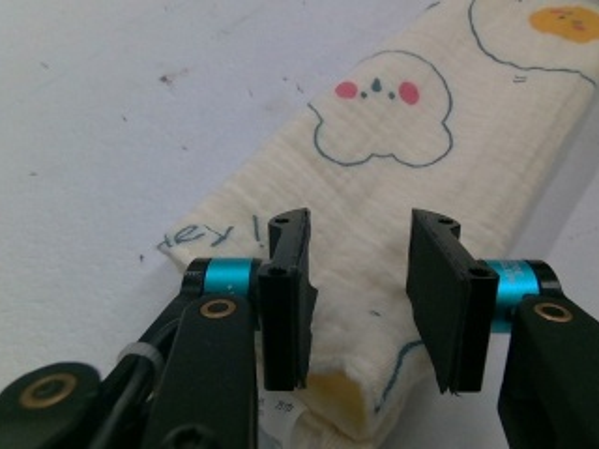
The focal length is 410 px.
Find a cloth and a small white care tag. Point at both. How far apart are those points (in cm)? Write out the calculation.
Cloth: pixel (435, 133), depth ≈ 13.5 cm
Small white care tag: pixel (283, 406), depth ≈ 8.5 cm
Gap across the image ≈ 8.3 cm
Depth gap = 13.5 − 8.5 = 5.0 cm
Distance = √(gap across the image² + depth gap²) = √(8.3² + 5.0²) = 9.7 cm
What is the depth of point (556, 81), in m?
0.15
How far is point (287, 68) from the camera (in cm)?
18.5
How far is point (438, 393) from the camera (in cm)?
11.0
